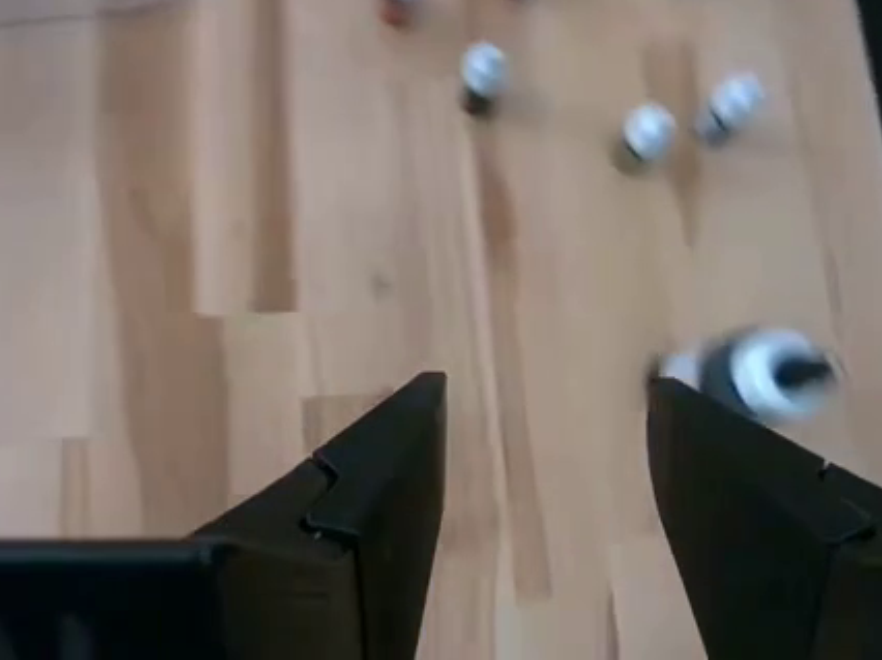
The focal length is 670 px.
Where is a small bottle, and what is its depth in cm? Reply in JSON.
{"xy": [729, 110], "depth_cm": 31.6}
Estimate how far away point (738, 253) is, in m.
0.34
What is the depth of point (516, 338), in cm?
31.5
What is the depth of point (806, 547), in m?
0.06
